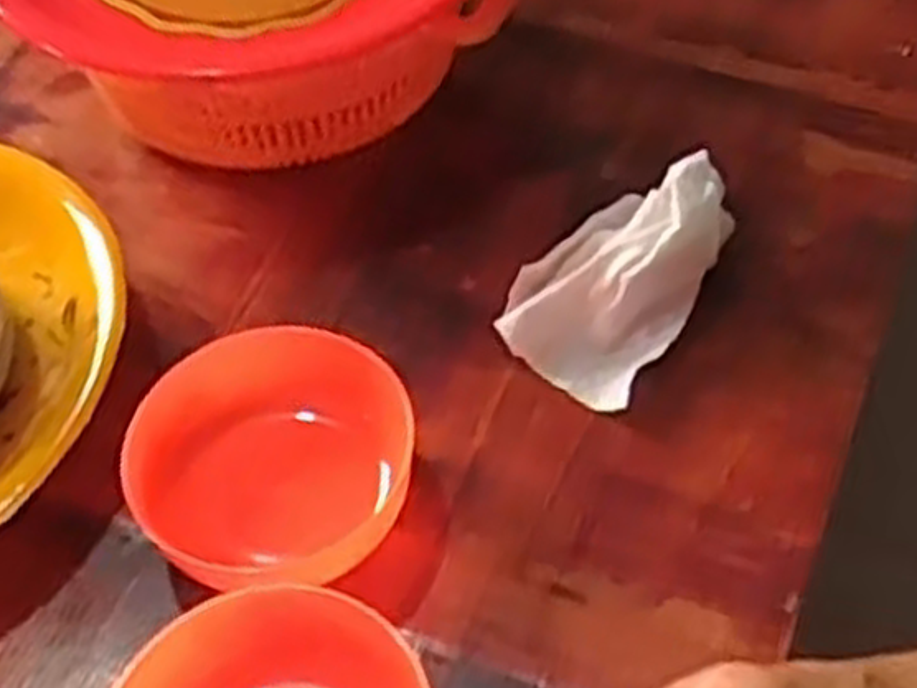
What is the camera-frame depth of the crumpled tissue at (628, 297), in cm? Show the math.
Edge pixels: (708, 152), (544, 380)
Physical span parallel to the image plane: about 12.0 cm
Apparent span = sqrt((708 - 544)^2 + (380 - 152)^2) = 281 px
Focal length: about 1270 px
Distance = focal length * physical span / apparent span = 1270 * 12.0 / 281 = 54.2 cm
